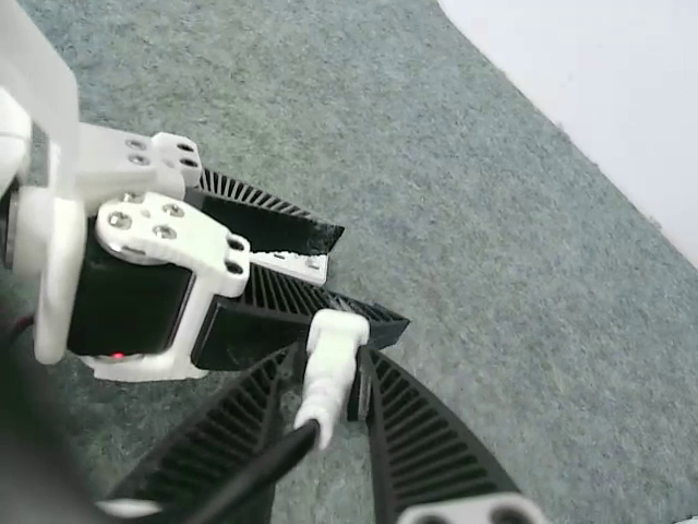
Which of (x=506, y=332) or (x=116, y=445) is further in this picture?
(x=506, y=332)

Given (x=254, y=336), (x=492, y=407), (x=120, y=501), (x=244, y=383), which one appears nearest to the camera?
(x=120, y=501)

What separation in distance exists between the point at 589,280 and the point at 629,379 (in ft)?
0.24

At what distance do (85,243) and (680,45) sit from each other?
424 millimetres

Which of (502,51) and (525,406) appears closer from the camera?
(525,406)

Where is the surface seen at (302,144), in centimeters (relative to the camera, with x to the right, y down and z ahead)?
(-3.7, -7.7, 32.2)

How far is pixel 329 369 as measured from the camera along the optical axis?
0.377ft

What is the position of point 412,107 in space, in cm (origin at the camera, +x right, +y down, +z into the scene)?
(4.0, -11.4, 36.3)

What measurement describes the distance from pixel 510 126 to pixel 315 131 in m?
0.16

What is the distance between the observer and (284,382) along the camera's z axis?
0.11 metres

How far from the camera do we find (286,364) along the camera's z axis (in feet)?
0.38

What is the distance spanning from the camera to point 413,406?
10.1cm

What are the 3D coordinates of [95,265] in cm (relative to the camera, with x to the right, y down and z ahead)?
(-6.1, 0.1, 11.3)

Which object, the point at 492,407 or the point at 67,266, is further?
the point at 492,407

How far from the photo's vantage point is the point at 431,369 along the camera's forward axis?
293 mm

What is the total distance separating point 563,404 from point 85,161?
299mm

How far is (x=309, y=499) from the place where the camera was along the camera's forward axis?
24.8 cm

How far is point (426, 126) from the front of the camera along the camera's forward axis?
1.183 feet

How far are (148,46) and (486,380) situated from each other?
298mm

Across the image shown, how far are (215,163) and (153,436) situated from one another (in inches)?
6.14

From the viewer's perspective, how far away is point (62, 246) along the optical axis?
11.0cm

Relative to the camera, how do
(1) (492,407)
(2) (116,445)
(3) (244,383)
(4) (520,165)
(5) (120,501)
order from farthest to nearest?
(4) (520,165), (1) (492,407), (2) (116,445), (3) (244,383), (5) (120,501)

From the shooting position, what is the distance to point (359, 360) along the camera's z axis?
0.400ft
